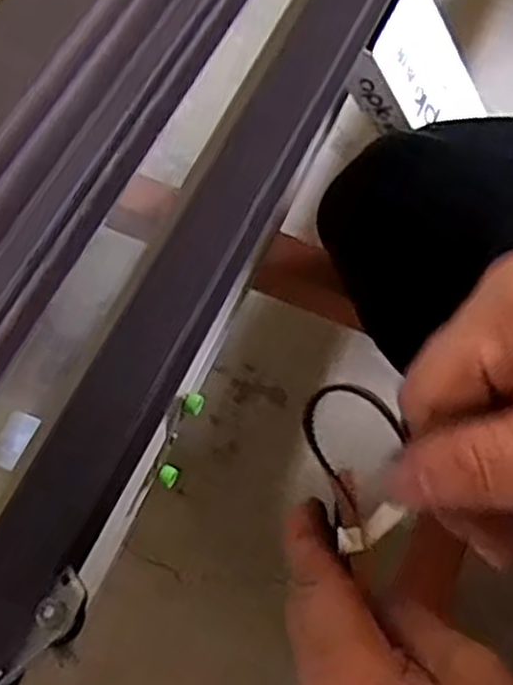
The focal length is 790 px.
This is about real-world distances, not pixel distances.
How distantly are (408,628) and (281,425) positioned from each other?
50.4 centimetres

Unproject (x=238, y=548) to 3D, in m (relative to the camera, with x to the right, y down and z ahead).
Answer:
(-0.017, 0.195, 0.753)

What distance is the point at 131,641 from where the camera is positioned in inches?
27.47

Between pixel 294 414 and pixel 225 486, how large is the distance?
0.336 ft

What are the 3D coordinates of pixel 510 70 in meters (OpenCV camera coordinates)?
(0.322, -0.345, 1.017)

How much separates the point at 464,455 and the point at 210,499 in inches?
21.89

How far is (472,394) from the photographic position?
234 mm

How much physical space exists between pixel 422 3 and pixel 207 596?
1.744 feet

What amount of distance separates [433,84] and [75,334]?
44.3cm

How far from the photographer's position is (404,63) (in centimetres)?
59.1

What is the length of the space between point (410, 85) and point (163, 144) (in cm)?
42.3

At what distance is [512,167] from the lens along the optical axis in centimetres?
50.2

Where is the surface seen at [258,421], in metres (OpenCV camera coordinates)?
(0.002, 0.080, 0.801)

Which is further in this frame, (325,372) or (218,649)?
(325,372)

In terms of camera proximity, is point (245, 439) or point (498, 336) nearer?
point (498, 336)

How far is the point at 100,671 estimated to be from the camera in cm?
68.3

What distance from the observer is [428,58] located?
604 mm

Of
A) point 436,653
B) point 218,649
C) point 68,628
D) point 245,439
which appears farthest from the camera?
point 245,439

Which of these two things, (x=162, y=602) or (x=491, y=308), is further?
(x=162, y=602)

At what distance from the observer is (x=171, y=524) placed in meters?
0.749

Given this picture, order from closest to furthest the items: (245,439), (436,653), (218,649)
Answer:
(436,653) → (218,649) → (245,439)

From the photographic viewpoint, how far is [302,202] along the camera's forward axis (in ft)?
2.162

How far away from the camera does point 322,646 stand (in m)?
0.283
